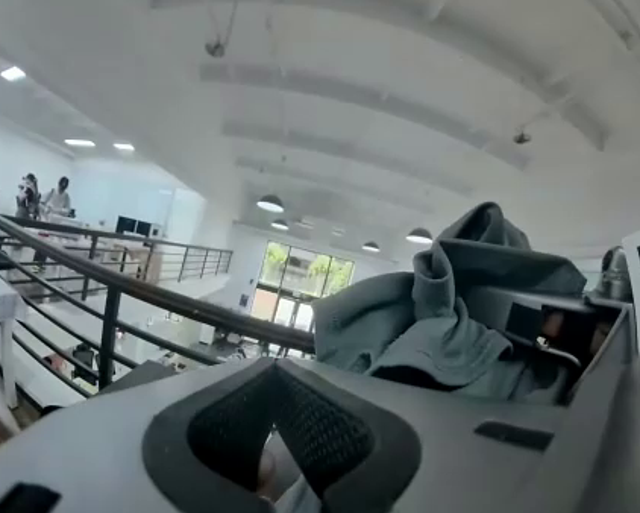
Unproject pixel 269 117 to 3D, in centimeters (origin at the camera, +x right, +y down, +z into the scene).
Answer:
(-86.3, -259.4, 376.0)

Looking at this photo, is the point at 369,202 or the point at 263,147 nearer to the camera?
the point at 263,147

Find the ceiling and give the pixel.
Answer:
(390, 29)

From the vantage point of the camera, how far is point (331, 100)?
10.174 feet

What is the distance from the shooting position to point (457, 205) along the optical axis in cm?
559.4

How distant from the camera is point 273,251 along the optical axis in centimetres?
713.4

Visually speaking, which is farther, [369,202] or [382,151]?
[369,202]

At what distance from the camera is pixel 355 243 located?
7.404m

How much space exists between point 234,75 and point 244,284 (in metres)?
5.757

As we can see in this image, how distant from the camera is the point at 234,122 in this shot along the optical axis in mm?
3997

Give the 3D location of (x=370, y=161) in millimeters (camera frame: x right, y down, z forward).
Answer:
(1082, -1918, 4523)

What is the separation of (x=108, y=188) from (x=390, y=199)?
7.244 meters

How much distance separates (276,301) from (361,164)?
16.148 feet

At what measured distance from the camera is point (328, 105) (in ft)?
10.603

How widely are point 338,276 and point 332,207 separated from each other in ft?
7.545

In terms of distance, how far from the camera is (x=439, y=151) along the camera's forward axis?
3.798 metres

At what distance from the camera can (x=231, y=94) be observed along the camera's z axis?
10.229 feet

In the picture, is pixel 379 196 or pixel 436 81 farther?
pixel 379 196
